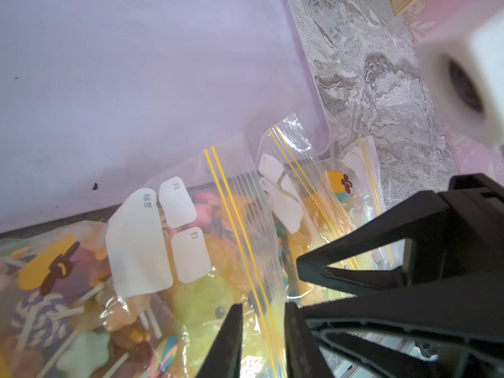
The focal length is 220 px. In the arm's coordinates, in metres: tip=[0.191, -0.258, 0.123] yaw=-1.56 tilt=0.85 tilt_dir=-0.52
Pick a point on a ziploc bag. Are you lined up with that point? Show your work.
Ziploc bag: pixel (193, 240)
Where the gripper would land if lowered vertically: (231, 296)
Offset right in the image ≈ -0.024 m
Offset up in the image ≈ 0.029 m
Image right, in the arm's axes = (cos(yaw), sin(yaw)) = (cos(-1.56), sin(-1.56)) = (0.011, -1.000)
Image up, in the arm's axes = (-sin(yaw), cos(yaw)) = (1.000, 0.011)
Move = offset right × image right + offset up × image up = -0.024 × (0.011, -1.000) + 0.029 × (1.000, 0.011) = (0.029, 0.024) m
New position = tip + move = (0.191, -0.258) + (0.029, 0.024) = (0.220, -0.234) m
Length of the move = √(0.029² + 0.024²) = 0.038 m
Lined up (within 0.02 m)? 0.038 ≥ 0.02, so no
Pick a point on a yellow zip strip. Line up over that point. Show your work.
Yellow zip strip: pixel (330, 224)
Where the gripper would land if lowered vertically: (231, 296)
Offset right in the image ≈ 0.106 m
Offset up in the image ≈ 0.045 m
Image right, in the arm's axes = (cos(yaw), sin(yaw)) = (cos(-1.56), sin(-1.56)) = (0.011, -1.000)
Image up, in the arm's axes = (-sin(yaw), cos(yaw)) = (1.000, 0.011)
Move = offset right × image right + offset up × image up = 0.106 × (0.011, -1.000) + 0.045 × (1.000, 0.011) = (0.046, -0.106) m
New position = tip + move = (0.191, -0.258) + (0.046, -0.106) = (0.237, -0.364) m
Length of the move = √(0.046² + (-0.106)²) = 0.116 m
Already lined up (within 0.02 m)? 0.116 ≥ 0.02, so no
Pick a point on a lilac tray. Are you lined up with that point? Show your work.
Lilac tray: pixel (100, 87)
Where the gripper would land if lowered vertically: (231, 296)
Offset right in the image ≈ -0.090 m
Offset up in the image ≈ 0.144 m
Image right, in the arm's axes = (cos(yaw), sin(yaw)) = (cos(-1.56), sin(-1.56)) = (0.011, -1.000)
Image up, in the arm's axes = (-sin(yaw), cos(yaw)) = (1.000, 0.011)
Move = offset right × image right + offset up × image up = -0.090 × (0.011, -1.000) + 0.144 × (1.000, 0.011) = (0.143, 0.092) m
New position = tip + move = (0.191, -0.258) + (0.143, 0.092) = (0.334, -0.166) m
Length of the move = √(0.143² + 0.092²) = 0.170 m
Lined up (within 0.02 m)? 0.170 ≥ 0.02, so no
